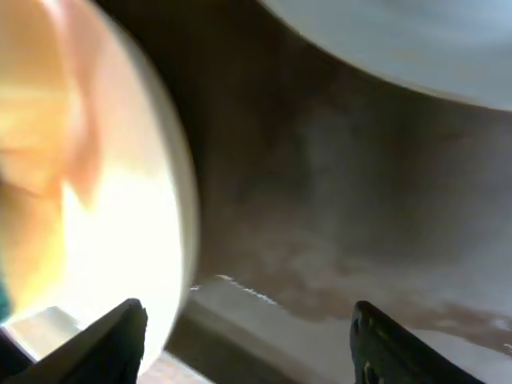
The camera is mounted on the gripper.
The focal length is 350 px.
To reach the white plate @ (x=494, y=53), the hand has to go right.
To line the gripper up with the white plate @ (x=494, y=53) in its own frame, it must move 67 mm up.
The gripper's remaining advance to be level with the white plate @ (x=494, y=53) is 13 mm.
